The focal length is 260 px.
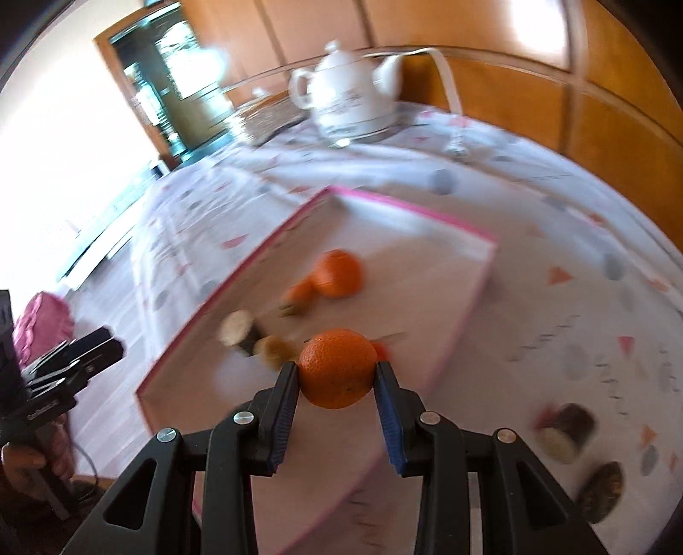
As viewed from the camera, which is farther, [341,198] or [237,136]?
[237,136]

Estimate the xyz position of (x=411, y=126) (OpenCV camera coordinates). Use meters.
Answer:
(0.137, -0.315, 0.392)

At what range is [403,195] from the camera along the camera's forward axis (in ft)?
0.922

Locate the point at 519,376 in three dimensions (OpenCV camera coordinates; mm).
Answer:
(133, 57, 151)

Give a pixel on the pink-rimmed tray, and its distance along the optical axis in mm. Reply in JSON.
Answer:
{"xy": [222, 294], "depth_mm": 229}

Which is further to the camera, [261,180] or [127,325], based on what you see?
[127,325]

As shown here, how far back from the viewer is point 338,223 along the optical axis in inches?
10.81

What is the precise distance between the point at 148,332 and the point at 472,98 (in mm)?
621

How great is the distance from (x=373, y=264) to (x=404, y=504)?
19.4cm

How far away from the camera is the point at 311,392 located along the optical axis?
0.112m

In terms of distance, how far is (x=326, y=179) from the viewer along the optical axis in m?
0.341

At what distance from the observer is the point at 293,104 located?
0.528 meters

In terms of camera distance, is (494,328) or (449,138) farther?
(449,138)

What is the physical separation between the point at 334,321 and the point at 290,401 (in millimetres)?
116

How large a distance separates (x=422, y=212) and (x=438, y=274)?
0.196ft

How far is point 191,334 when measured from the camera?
21.7 centimetres

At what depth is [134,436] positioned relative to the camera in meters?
0.766

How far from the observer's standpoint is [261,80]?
0.706 meters
